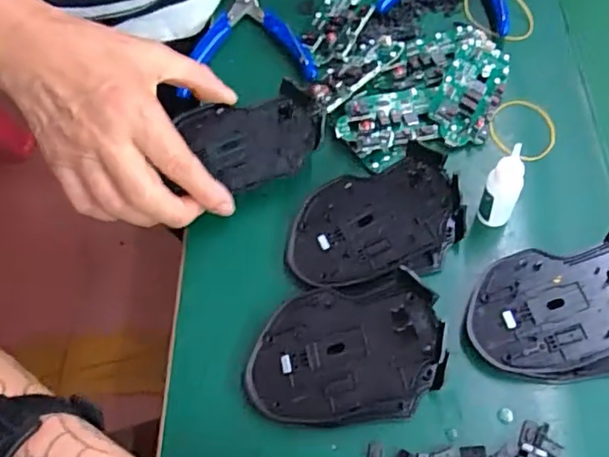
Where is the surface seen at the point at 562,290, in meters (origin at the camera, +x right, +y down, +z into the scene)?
(0.156, 0.037, 0.325)

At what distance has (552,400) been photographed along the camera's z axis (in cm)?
31.4

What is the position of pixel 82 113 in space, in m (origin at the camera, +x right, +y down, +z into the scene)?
(-0.127, -0.067, 0.349)

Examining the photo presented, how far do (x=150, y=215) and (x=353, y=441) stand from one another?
179 millimetres

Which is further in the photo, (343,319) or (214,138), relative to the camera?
(214,138)

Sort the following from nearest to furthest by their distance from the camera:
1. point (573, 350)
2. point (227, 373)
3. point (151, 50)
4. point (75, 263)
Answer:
1. point (573, 350)
2. point (227, 373)
3. point (151, 50)
4. point (75, 263)

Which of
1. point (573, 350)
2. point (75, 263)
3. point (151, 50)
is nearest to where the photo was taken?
point (573, 350)

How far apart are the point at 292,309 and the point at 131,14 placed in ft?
0.936

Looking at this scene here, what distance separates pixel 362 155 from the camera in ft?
1.325

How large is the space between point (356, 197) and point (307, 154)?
0.164ft

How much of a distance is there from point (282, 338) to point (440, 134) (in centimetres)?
18.4

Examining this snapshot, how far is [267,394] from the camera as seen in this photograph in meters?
0.331

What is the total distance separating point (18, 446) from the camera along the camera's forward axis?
0.953 ft

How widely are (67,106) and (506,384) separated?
30.5 cm

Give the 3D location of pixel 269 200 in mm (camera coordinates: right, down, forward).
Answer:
(-22, -19, 388)

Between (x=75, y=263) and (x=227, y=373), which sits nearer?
(x=227, y=373)

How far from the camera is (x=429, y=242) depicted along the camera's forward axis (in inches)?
13.75

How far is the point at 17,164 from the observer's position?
1.342m

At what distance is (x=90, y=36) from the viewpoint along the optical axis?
357mm

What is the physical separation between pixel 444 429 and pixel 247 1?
375mm

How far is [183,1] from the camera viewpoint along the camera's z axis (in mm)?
482

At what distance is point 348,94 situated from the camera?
411 millimetres

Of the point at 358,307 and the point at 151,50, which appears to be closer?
the point at 358,307
